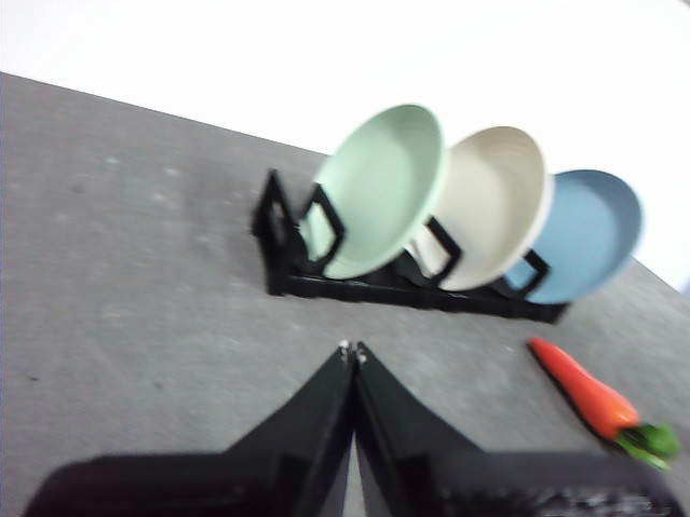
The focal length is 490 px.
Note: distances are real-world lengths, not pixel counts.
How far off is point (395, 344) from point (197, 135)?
45.1cm

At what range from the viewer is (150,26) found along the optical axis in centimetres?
68.9

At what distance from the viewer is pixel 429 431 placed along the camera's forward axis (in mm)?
85

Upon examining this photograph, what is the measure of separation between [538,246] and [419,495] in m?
0.67

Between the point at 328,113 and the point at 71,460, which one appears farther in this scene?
the point at 328,113

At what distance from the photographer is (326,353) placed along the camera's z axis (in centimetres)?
43.6

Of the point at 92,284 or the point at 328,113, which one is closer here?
the point at 92,284

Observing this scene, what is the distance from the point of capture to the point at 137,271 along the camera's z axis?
433mm

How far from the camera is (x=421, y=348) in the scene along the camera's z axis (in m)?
0.49

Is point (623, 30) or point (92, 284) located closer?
point (92, 284)

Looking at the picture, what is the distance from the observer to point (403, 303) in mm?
553

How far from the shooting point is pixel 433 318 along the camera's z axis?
551 millimetres

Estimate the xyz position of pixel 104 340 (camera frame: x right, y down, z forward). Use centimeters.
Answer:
(-17.3, 5.9, 35.7)

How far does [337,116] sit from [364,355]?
0.80 m

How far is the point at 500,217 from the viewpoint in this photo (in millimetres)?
585

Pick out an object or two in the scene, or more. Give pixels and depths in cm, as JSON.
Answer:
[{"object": "green plate", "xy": [382, 189], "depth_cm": 53.9}]

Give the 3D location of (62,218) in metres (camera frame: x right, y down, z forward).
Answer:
(-0.258, -0.037, 0.455)

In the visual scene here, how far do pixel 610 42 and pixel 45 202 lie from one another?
980 millimetres
